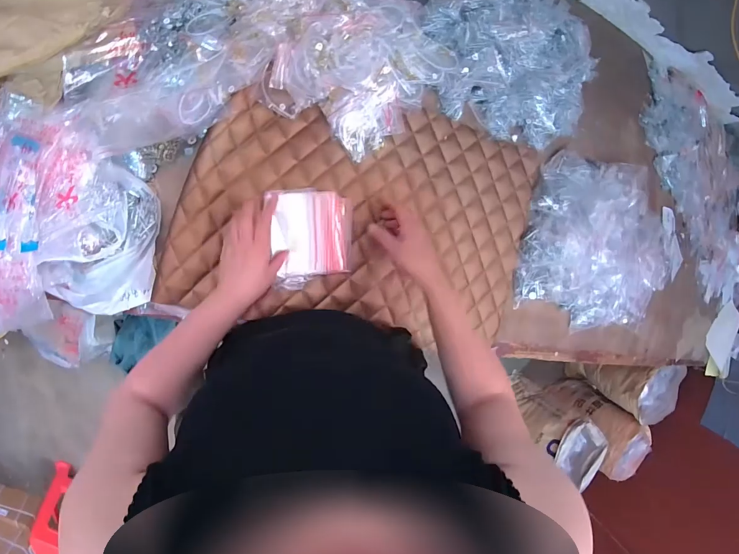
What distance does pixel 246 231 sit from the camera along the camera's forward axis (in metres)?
0.512

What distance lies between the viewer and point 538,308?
2.439ft

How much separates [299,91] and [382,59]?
14.4 cm

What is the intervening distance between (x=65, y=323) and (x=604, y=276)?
5.479 ft

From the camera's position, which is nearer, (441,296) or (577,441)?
(441,296)

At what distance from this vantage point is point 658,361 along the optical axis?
40.15 inches

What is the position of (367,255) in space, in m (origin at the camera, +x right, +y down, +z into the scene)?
(-0.004, -0.036, 0.648)

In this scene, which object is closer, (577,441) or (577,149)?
(577,149)

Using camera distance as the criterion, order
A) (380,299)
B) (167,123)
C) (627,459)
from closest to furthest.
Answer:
(167,123) → (380,299) → (627,459)

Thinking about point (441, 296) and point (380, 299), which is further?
point (380, 299)

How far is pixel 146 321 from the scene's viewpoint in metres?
0.858

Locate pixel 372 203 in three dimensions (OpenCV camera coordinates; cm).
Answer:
(0.6, -12.4, 63.9)

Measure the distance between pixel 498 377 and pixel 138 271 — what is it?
1.769 ft

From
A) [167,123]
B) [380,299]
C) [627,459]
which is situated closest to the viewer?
[167,123]

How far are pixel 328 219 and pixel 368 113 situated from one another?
18.7 cm

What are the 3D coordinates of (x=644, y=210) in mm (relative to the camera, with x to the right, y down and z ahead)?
(621, -155, 690)

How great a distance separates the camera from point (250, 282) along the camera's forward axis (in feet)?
1.664

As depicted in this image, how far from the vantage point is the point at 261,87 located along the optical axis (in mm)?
527

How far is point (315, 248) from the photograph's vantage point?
602mm

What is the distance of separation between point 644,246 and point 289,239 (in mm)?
753

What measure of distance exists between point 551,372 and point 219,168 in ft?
5.677

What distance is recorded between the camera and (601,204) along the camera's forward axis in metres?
0.675

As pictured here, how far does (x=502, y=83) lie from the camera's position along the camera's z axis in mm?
601
